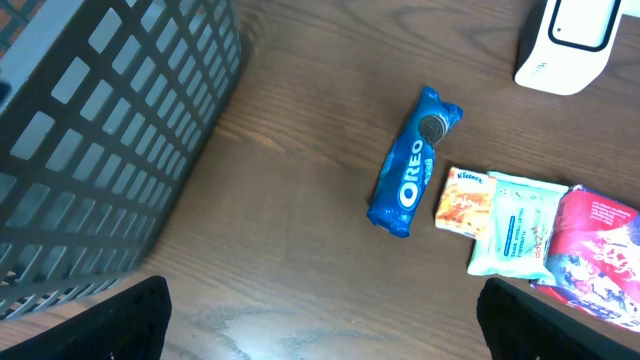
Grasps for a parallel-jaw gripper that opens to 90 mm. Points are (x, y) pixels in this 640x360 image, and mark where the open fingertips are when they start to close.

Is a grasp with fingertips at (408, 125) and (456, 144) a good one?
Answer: No

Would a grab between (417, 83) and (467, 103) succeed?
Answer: No

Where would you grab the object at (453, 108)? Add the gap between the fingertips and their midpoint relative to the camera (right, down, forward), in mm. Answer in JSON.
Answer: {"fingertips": [[382, 144], [439, 163]], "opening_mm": 74, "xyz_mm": [111, -33, 409]}

